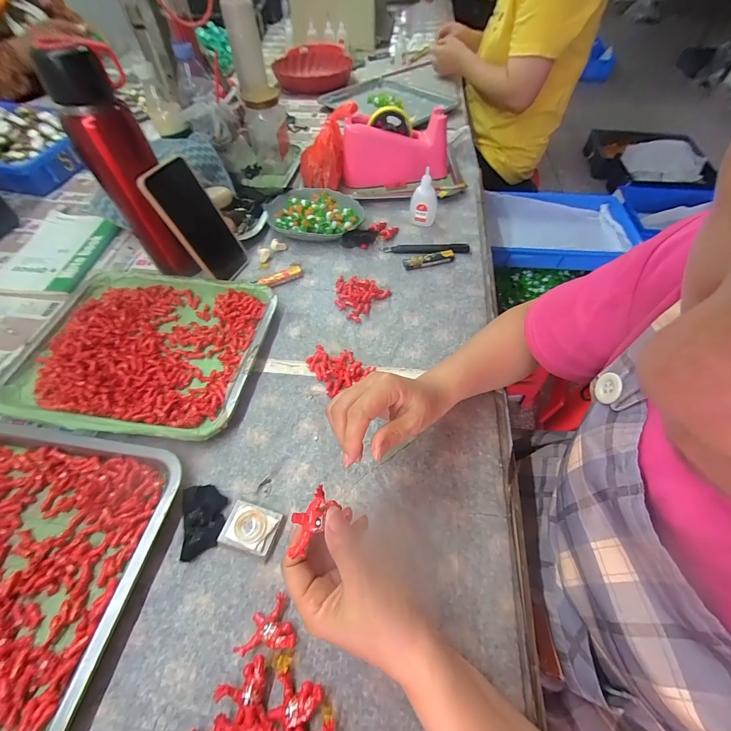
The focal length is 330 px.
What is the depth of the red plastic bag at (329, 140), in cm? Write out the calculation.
Opposite edges: (342, 103), (323, 188)
True span ~ 15.9 cm
Apparent span = sqrt((342 - 323)**2 + (188 - 103)**2) = 87 px
Distance = focal length * true span / apparent span = 330 * 15.9 / 87 = 60.3 cm
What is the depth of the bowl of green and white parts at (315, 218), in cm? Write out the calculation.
Opposite edges: (267, 215), (364, 215)
True span ~ 17.0 cm
Apparent span = 364 - 267 = 97 px
Distance = focal length * true span / apparent span = 330 * 17.0 / 97 = 57.8 cm
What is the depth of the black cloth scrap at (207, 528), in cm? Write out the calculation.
Opposite edges: (196, 485), (192, 561)
True span ~ 7.4 cm
Apparent span = sqrt((196 - 192)**2 + (561 - 485)**2) = 76 px
Distance = focal length * true span / apparent span = 330 * 7.4 / 76 = 32.1 cm
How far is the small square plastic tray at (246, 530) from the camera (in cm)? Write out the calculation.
Opposite edges: (226, 520), (274, 537)
True span ~ 4.9 cm
Apparent span = sqrt((274 - 226)**2 + (537 - 520)**2) = 51 px
Distance = focal length * true span / apparent span = 330 * 4.9 / 51 = 31.7 cm
